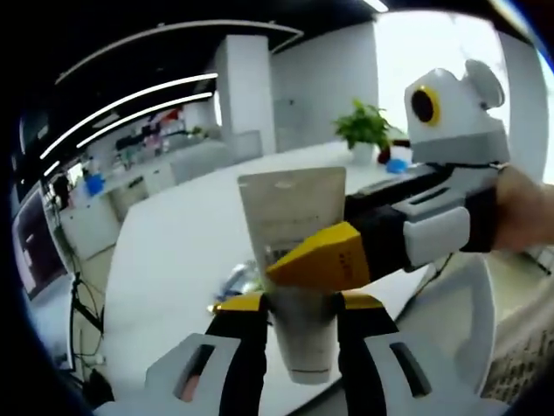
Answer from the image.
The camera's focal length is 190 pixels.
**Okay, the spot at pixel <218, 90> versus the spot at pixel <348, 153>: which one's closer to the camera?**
The spot at pixel <348, 153> is closest.

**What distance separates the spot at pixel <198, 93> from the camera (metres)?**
Roughly 4.09 m.

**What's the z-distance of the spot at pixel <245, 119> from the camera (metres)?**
2.53 m from the camera.

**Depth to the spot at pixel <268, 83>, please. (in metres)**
It's 2.41 m away.

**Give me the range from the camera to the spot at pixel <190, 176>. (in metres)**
About 1.22 m from the camera.

